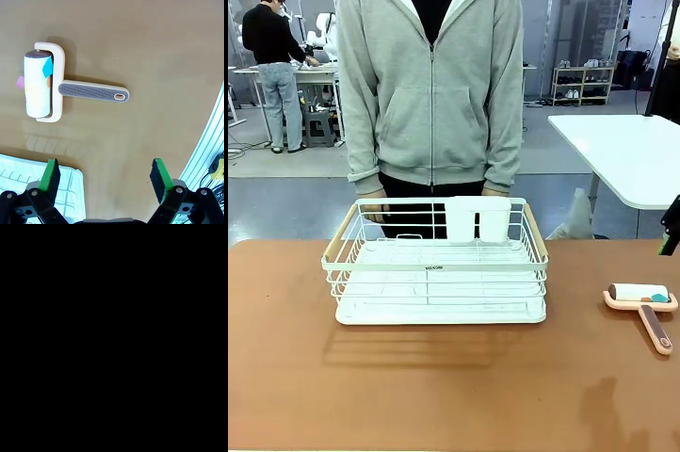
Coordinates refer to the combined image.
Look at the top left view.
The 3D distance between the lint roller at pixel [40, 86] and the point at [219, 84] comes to three hundred six millimetres.
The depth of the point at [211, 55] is two hundred forty millimetres.
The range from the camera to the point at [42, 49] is two hundred seventeen millimetres.
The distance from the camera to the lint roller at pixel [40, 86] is two hundred thirty-two millimetres.
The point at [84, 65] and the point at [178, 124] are two hundred nine millimetres apart.
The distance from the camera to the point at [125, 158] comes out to three hundred seventy-four millimetres.
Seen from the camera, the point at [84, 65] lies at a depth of two hundred sixty-one millimetres.
